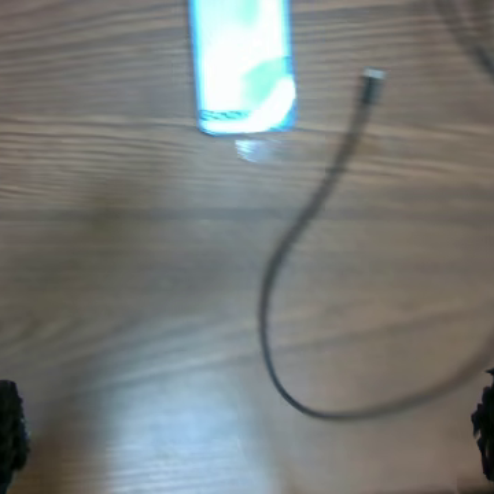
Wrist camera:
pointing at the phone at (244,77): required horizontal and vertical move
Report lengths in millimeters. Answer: The offset is 5 mm right and 38 mm up.
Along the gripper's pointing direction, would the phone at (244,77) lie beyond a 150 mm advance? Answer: Yes
